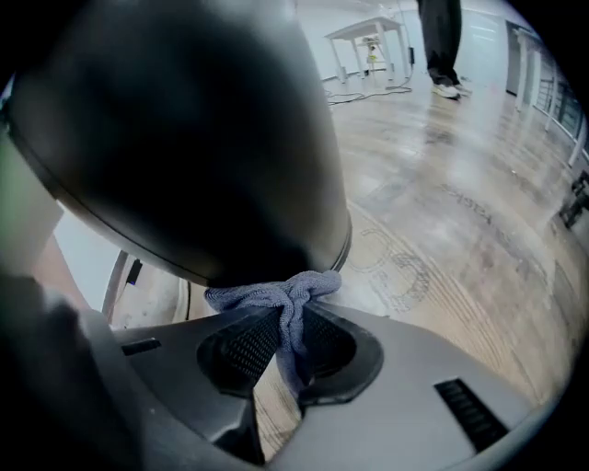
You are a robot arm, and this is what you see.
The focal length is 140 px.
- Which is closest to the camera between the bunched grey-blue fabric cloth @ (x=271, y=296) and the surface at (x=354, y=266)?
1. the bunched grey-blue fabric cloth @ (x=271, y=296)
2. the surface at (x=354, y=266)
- 1.
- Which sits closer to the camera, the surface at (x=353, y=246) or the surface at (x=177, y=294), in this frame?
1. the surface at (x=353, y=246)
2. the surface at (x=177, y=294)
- 1.
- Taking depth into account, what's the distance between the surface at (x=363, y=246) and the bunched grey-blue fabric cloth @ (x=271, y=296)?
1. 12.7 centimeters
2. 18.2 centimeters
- 1.
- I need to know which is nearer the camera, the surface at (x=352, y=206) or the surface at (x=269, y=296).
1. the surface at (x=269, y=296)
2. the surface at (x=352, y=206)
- 1.
